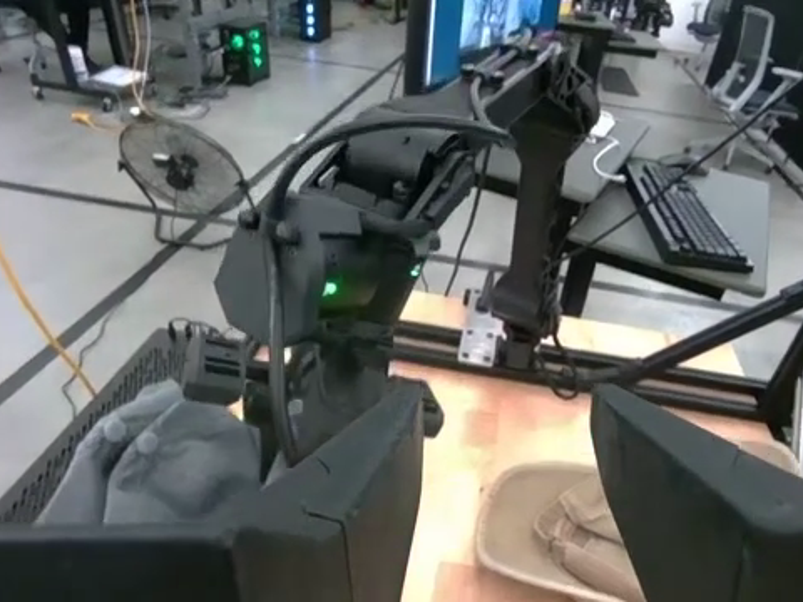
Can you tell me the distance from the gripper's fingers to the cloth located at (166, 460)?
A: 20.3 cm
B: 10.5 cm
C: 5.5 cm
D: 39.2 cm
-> D: 39.2 cm
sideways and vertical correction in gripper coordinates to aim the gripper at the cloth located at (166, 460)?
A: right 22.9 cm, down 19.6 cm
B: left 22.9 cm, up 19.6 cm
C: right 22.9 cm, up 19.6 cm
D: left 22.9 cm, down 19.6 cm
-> D: left 22.9 cm, down 19.6 cm
